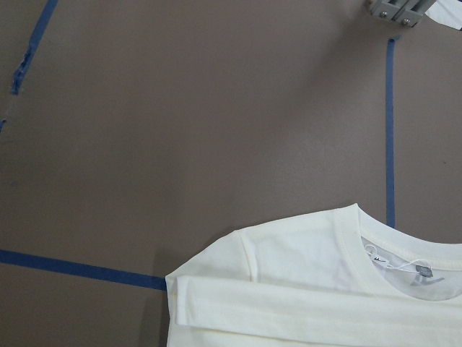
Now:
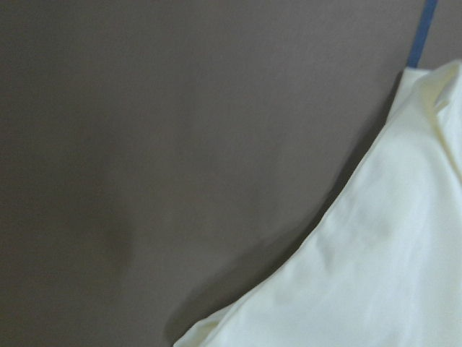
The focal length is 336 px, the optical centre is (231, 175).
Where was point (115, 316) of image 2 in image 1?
out of view
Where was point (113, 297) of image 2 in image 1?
out of view
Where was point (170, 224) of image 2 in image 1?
out of view
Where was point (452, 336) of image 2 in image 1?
out of view
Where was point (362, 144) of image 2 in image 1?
out of view
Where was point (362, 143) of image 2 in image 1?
out of view
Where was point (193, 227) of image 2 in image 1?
out of view
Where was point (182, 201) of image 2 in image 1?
out of view
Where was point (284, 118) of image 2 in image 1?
out of view
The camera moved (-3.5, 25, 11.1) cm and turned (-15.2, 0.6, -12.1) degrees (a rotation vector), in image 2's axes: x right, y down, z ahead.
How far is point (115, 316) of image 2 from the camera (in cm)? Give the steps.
Same point in image 1: out of view, so can't triangulate
Depth by eye: about 18.1 cm
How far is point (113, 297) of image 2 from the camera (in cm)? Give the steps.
Same point in image 1: out of view, so can't triangulate
Depth by eye: about 18.1 cm
